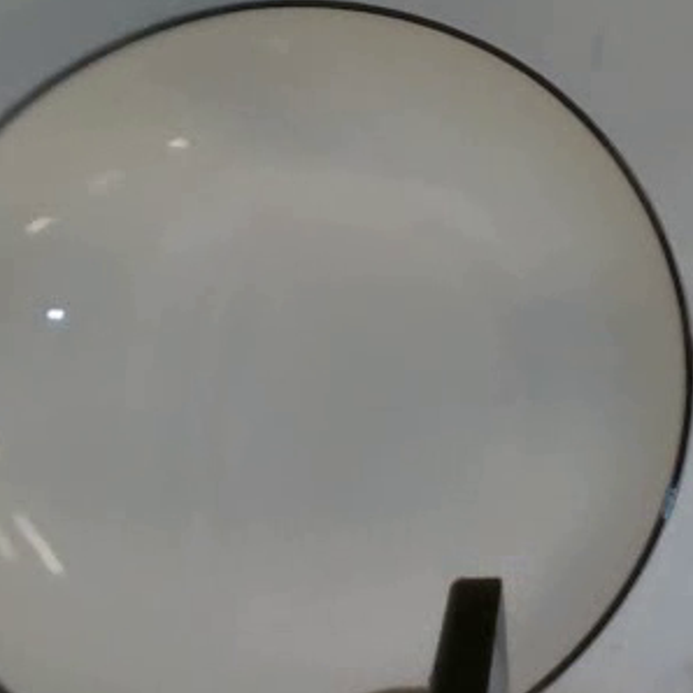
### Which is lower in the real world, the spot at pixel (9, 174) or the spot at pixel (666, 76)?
The spot at pixel (666, 76).

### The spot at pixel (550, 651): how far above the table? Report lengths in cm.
Around 2.1 centimeters.

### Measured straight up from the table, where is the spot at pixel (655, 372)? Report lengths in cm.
Around 1.8 centimeters.

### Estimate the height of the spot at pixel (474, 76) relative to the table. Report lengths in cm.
Around 2.2 centimeters.

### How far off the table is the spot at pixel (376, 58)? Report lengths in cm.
Around 2.1 centimeters.

